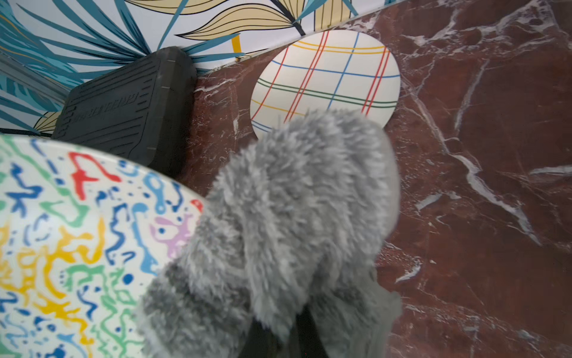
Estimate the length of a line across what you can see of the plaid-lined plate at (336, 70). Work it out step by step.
Real size ≈ 25.4 cm
Edges: (254, 87), (399, 74)
Apparent size = √((399 - 254)² + (87 - 74)²) = 146 px
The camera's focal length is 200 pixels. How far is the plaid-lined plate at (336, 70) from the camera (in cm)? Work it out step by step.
Distance = focal length × real size / apparent size = 200 × 25.4 / 146 = 34.8 cm
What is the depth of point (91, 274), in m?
0.10
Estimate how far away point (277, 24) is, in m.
0.43
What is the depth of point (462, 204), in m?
0.24
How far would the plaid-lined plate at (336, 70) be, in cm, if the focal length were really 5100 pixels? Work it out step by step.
Distance = focal length × real size / apparent size = 5100 × 25.4 / 146 = 887.3 cm
